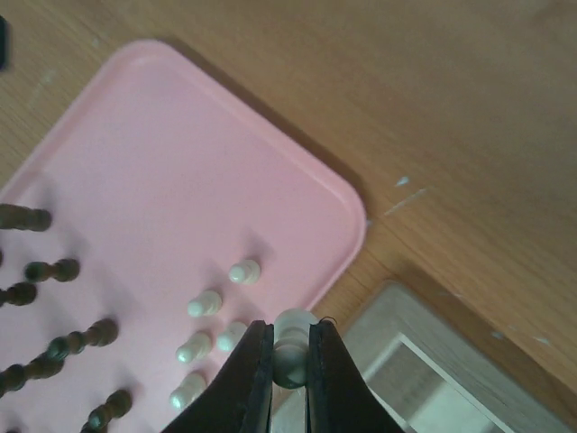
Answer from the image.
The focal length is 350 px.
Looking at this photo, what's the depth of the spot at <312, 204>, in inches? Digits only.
9.0

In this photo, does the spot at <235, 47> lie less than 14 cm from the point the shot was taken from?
No

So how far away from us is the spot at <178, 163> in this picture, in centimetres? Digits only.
24.6

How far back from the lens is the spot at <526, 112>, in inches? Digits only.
8.5

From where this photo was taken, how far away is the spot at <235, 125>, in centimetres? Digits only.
24.2

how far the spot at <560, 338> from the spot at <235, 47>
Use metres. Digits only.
0.278

